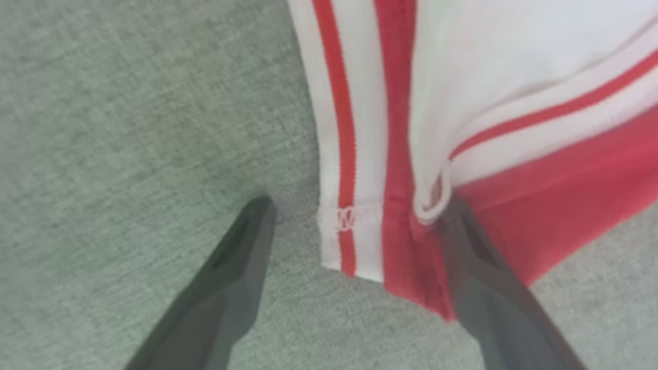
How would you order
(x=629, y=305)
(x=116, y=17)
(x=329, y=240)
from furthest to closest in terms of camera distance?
(x=629, y=305) > (x=329, y=240) > (x=116, y=17)

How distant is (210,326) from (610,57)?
0.10 metres

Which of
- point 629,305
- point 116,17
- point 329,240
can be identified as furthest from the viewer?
point 629,305

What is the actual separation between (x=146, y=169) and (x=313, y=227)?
0.129ft

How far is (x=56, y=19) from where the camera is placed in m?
0.08

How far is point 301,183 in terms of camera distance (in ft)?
0.32

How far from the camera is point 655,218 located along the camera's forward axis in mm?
108

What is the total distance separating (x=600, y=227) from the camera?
107mm

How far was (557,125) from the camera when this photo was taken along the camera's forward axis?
95mm

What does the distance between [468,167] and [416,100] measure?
0.02m

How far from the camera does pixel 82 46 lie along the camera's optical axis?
84 mm

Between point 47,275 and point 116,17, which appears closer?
point 116,17

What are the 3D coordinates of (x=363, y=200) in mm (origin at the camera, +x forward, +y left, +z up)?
(98, -8, -4)

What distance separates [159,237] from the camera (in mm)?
101

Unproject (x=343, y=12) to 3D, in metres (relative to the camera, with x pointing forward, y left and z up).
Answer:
(0.081, -0.003, 0.034)

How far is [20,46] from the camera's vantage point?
8.4 cm

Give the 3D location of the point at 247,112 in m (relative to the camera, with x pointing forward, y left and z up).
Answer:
(0.090, 0.017, 0.016)

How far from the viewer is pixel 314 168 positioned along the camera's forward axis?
9.5 centimetres

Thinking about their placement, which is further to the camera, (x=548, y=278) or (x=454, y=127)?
(x=548, y=278)

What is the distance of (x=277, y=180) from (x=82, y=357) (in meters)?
0.07

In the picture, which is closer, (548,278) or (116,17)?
(116,17)

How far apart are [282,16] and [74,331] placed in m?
0.10

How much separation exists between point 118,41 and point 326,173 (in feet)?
0.16
